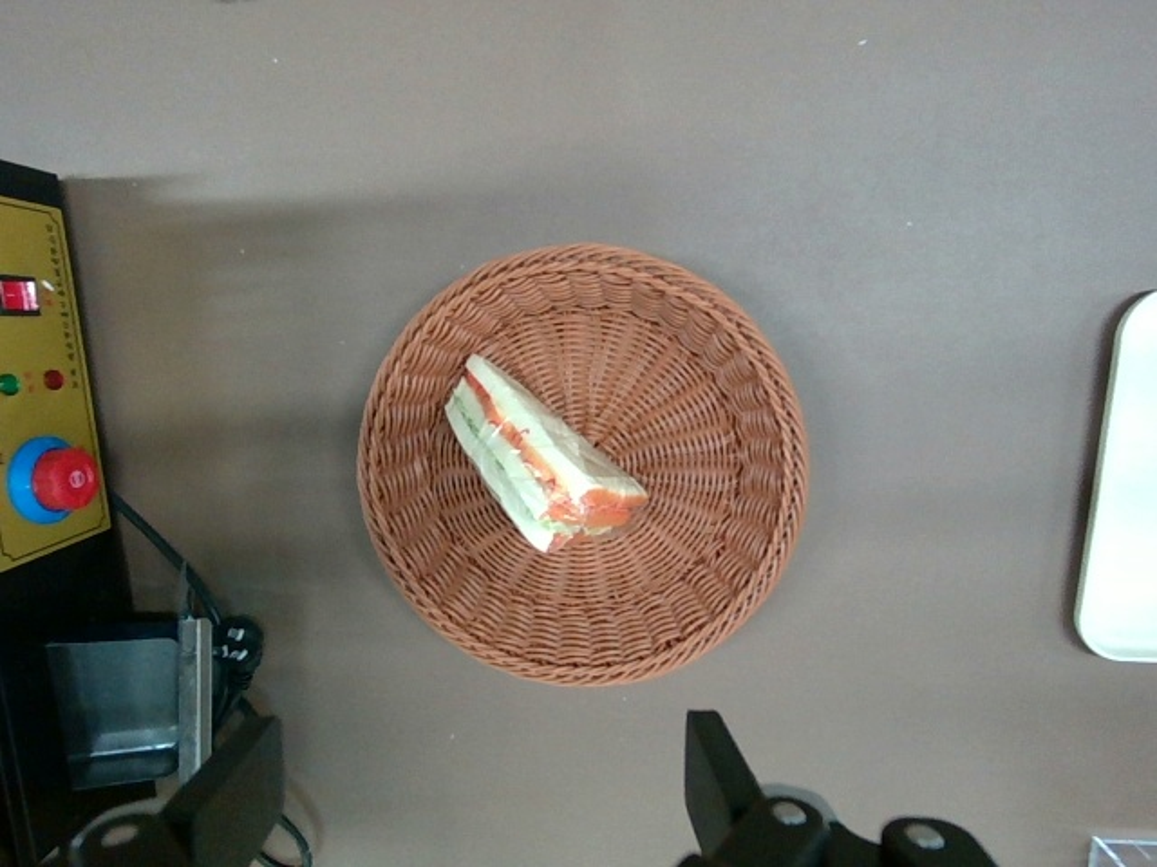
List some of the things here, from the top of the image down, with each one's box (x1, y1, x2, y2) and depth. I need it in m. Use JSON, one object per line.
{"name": "yellow control box", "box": [0, 197, 110, 573], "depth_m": 0.443}
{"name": "brown wicker basket", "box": [358, 246, 806, 685], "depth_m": 0.486}
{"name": "wrapped sandwich", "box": [445, 356, 647, 553], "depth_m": 0.418}

